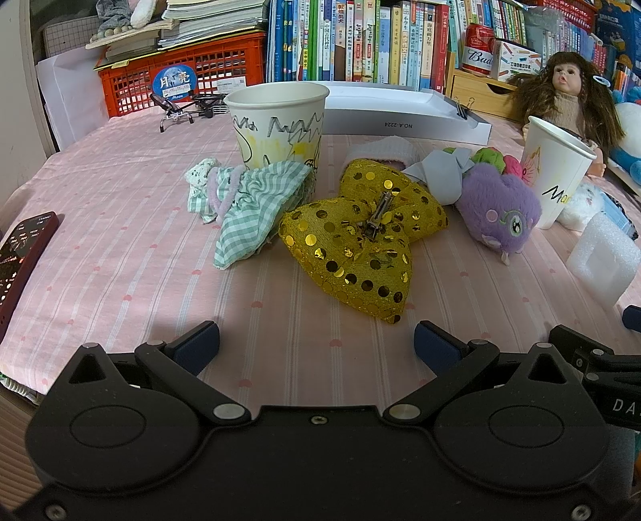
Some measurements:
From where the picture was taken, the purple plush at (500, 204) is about 0.19 m away.
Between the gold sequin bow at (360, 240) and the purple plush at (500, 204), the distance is 0.12 m.
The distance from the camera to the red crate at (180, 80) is 0.49 m.
